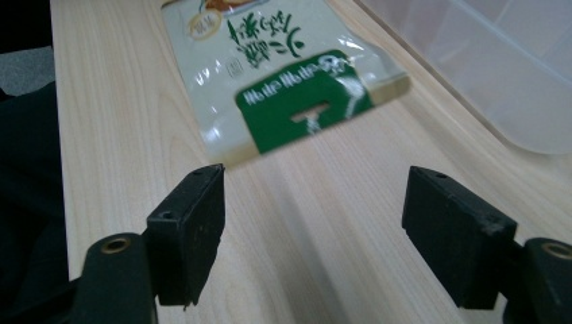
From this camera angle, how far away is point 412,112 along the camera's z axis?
170 millimetres

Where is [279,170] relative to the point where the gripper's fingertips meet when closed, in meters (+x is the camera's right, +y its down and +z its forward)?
(-0.012, -0.002, 0.047)

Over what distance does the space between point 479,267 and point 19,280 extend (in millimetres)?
262

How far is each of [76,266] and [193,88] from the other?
12.2 centimetres

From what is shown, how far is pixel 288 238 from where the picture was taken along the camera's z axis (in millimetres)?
141

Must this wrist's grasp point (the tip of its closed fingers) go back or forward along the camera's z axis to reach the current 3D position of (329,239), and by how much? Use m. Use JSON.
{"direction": "forward", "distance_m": 0.027}

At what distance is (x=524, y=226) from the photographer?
0.133m

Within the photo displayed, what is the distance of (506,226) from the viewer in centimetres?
6.3

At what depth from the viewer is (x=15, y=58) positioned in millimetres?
1091

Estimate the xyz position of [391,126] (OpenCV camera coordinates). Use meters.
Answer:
(0.060, -0.020, 0.167)

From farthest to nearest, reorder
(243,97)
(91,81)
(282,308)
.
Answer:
1. (91,81)
2. (243,97)
3. (282,308)

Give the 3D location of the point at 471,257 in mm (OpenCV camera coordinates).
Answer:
(43, 22, 67)

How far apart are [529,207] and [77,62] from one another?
0.303m

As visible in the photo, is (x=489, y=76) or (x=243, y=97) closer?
(x=489, y=76)

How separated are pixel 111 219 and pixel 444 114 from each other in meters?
0.193

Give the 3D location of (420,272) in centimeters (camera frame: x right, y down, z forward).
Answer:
(5.9, 4.8, 12.8)

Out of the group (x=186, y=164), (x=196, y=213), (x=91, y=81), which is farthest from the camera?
(x=91, y=81)

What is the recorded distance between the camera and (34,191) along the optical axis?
0.709 feet

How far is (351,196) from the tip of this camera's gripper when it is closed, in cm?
4.5

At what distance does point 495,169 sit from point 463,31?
0.230ft

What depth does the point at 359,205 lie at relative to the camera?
146mm

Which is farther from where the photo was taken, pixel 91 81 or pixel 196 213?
pixel 91 81

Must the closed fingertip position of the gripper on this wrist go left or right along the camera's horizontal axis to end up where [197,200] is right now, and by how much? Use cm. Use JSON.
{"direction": "left", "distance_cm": 3.1}

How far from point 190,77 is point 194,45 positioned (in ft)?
0.112

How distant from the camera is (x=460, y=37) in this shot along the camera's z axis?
14.4 cm

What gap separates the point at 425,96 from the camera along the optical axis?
0.175 m

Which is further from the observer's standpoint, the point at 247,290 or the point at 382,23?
the point at 382,23
